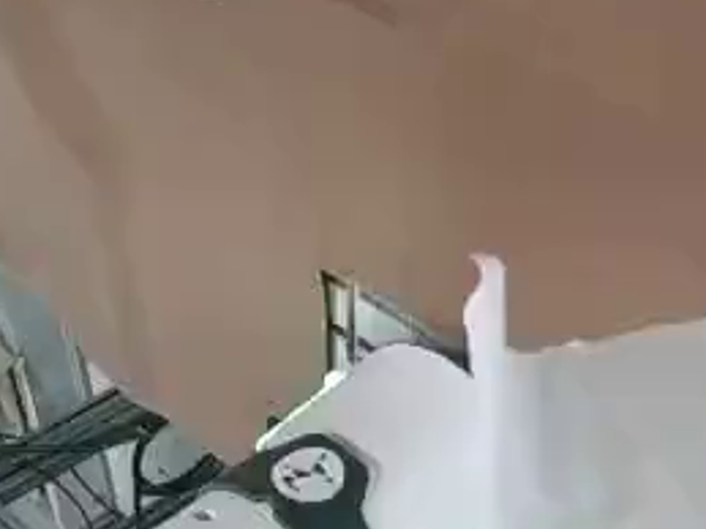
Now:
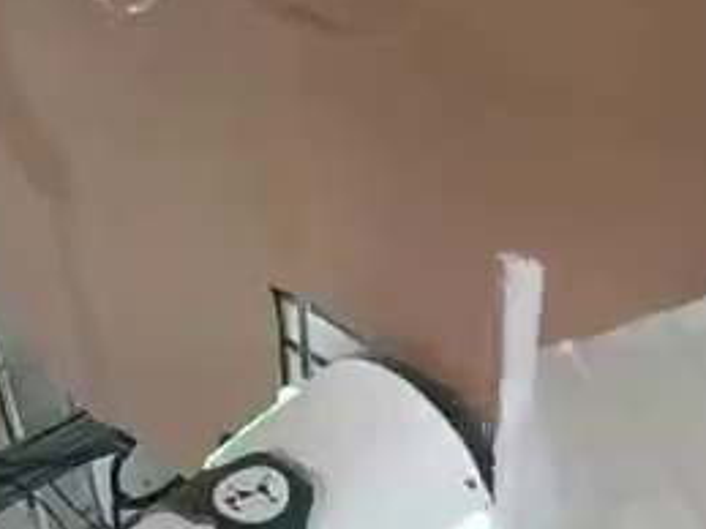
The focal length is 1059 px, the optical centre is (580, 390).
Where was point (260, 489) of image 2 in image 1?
[316, 469]
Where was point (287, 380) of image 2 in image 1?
[333, 364]
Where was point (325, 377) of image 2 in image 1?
[374, 362]
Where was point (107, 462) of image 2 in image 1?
[129, 448]
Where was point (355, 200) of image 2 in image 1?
[411, 187]
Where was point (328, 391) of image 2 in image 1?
[379, 375]
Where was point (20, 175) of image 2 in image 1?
[66, 160]
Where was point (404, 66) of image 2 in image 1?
[468, 55]
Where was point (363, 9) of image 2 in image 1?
out of view
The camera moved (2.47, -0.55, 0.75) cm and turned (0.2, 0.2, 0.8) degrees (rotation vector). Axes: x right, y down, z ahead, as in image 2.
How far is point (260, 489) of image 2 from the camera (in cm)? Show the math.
In image 1: (316, 469)
Lens distortion: small
Without the rotation = (316, 469) rotated by (-0.2, -0.2, -0.8) degrees = (313, 476)
Disparity in x = 313 - 260 = 53 px
Pixels from centre = 313 - 580 = -267 px
Depth = (focal length · move right - pixels from centre · move ahead) / disparity = (1059 · 2.47 - (-267) · 0.75) / 53 = (2615.73 - (-200.25)) / 53 = 2815.98 / 53 = 53.1 cm
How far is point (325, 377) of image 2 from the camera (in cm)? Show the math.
In image 1: (374, 362)
Lens distortion: small
Without the rotation = (374, 362) rotated by (-0.2, -0.2, -0.8) degrees = (370, 369)
Disparity in x = 370 - 325 = 45 px
Pixels from centre = 370 - 580 = -210 px
Depth = (focal length · move right - pixels from centre · move ahead) / disparity = (1059 · 2.47 - (-210) · 0.75) / 45 = (2615.73 - (-157.5)) / 45 = 2773.23 / 45 = 61.6 cm
